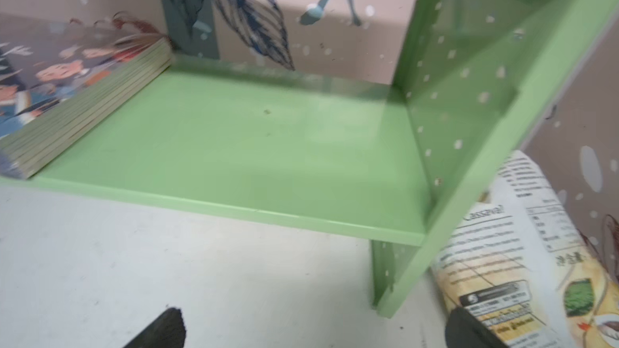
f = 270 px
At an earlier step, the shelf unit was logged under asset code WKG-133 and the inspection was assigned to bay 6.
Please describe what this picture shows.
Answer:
The picture shows a light green shelf unit with a closed, colourfully illustrated book on its left side and a printed bag standing behind its right side, above a white surface and in front of a patterned wall.
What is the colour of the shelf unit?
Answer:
Light green
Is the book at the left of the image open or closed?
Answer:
The book is closed.
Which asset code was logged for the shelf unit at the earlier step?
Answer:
WKG-133
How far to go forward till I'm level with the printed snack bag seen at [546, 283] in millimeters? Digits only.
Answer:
101
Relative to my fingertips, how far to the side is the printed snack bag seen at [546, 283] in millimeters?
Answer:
202 to the right
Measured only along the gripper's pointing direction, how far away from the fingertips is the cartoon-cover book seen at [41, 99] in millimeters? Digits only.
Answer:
113
